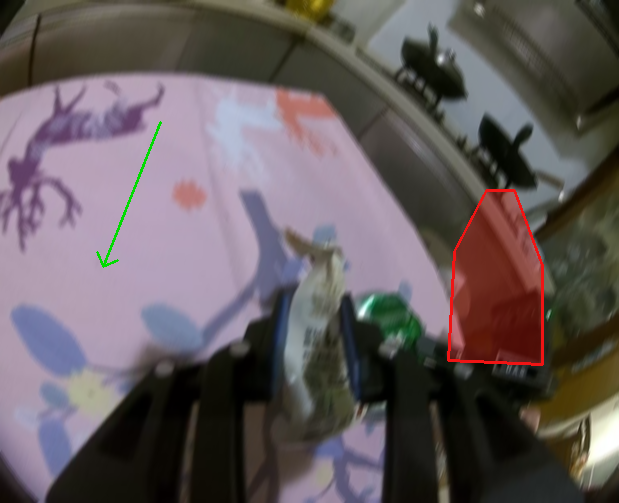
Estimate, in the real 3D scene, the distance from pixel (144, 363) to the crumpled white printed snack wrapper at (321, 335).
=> 11.1cm
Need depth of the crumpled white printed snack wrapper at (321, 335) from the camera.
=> 11.4cm
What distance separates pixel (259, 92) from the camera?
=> 34.5cm
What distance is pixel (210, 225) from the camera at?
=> 19.3cm
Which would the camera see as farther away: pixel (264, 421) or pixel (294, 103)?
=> pixel (294, 103)
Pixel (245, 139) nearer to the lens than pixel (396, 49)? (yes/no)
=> yes
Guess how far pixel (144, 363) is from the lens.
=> 11.8cm
